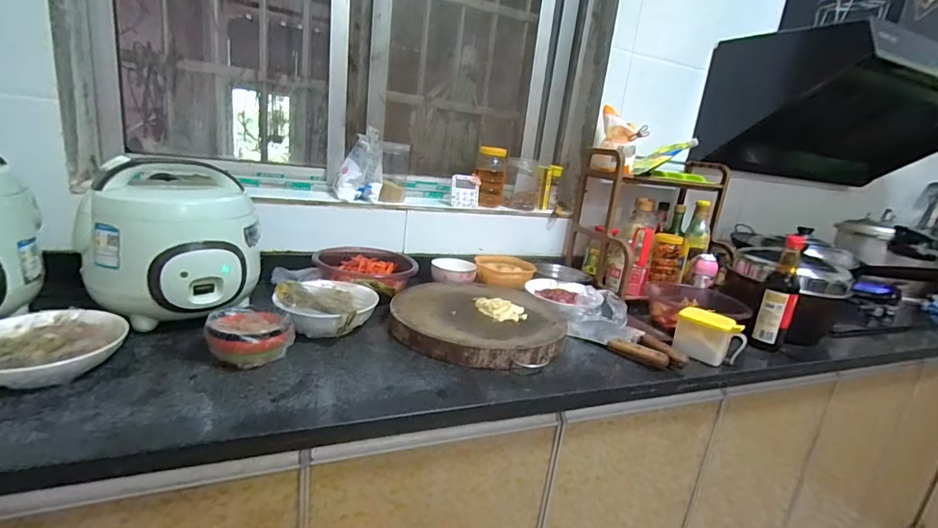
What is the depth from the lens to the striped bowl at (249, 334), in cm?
67.7
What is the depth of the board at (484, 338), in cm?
88.1
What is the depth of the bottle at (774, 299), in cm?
94.2
